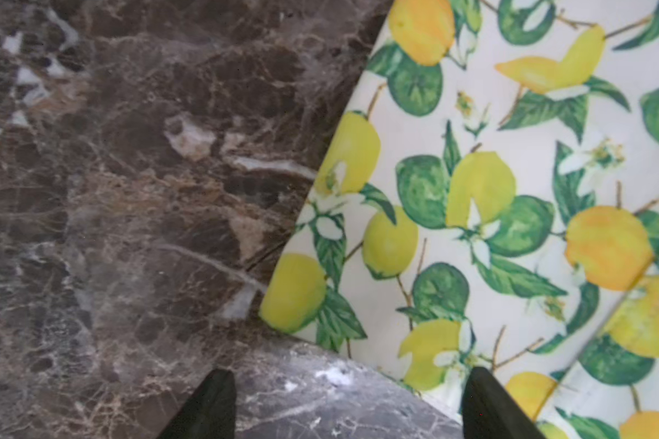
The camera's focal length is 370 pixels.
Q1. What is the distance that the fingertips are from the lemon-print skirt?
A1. 8.8 cm

